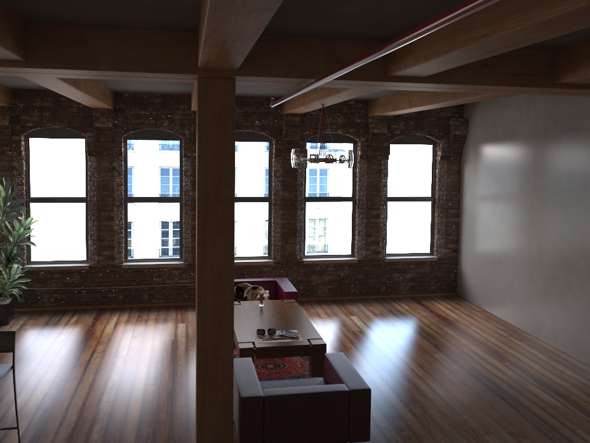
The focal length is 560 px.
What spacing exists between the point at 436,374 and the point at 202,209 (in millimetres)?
3693

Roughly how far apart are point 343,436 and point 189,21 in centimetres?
343

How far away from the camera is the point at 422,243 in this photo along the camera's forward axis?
1010 cm

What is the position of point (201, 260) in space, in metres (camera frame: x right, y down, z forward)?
(-0.73, 0.30, 4.41)

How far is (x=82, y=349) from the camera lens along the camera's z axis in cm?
716

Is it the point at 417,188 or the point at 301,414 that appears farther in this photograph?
the point at 417,188

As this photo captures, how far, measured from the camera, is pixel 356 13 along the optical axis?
135 inches

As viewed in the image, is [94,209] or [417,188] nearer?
[94,209]

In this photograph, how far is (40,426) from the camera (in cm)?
523

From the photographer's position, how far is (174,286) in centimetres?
918

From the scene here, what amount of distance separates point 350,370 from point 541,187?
14.0 ft

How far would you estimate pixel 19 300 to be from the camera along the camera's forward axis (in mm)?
8479

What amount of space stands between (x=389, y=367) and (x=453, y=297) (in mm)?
3680

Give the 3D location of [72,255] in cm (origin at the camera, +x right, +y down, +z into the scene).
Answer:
(-354, 54, 899)

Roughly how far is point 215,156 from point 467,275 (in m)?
6.66

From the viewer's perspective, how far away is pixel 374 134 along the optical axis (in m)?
9.32

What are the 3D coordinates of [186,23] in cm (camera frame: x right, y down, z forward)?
(-74, -135, 377)

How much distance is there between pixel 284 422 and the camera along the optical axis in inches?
180

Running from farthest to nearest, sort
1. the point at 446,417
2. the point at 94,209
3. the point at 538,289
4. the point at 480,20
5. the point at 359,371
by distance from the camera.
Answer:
the point at 94,209 → the point at 538,289 → the point at 359,371 → the point at 446,417 → the point at 480,20

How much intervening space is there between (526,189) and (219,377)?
5475 millimetres

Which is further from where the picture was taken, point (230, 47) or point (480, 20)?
point (230, 47)

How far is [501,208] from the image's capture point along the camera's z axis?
8.66 m

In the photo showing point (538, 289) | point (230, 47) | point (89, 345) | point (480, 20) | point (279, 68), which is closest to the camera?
point (480, 20)
